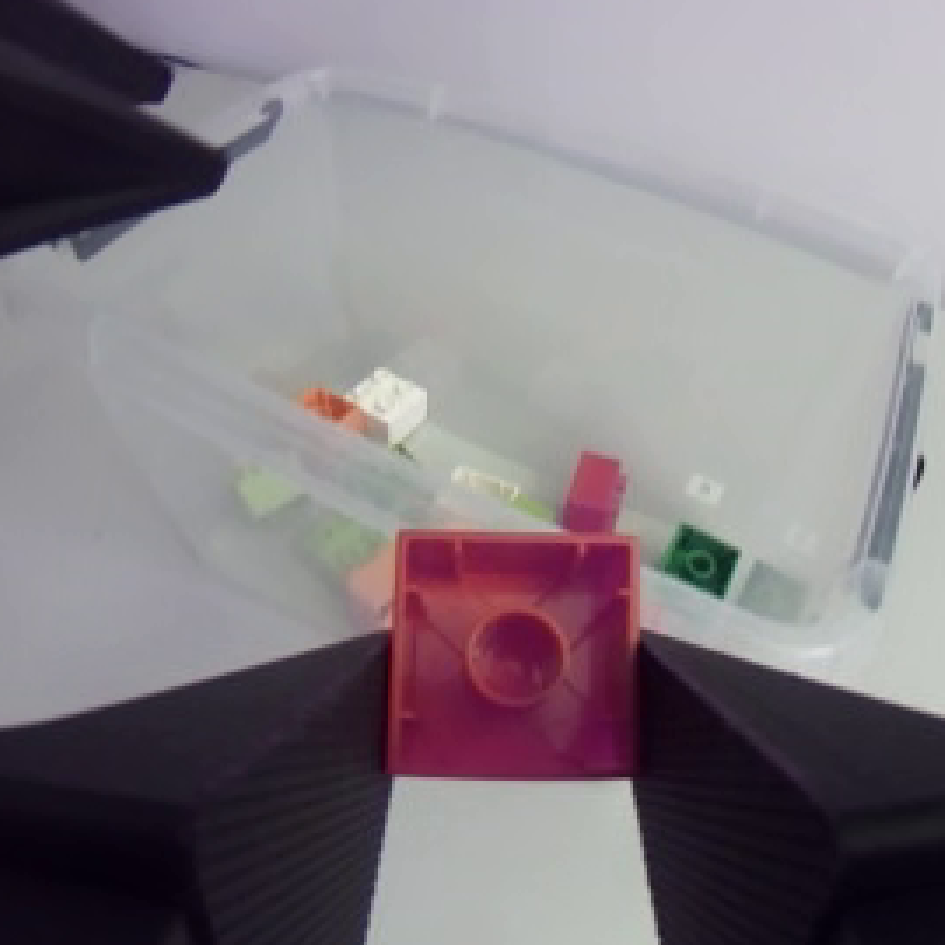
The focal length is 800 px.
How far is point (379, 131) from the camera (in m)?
0.330
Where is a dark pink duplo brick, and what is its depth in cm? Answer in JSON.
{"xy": [512, 607], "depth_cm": 9.5}
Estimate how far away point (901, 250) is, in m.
0.257
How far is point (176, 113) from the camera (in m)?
0.679
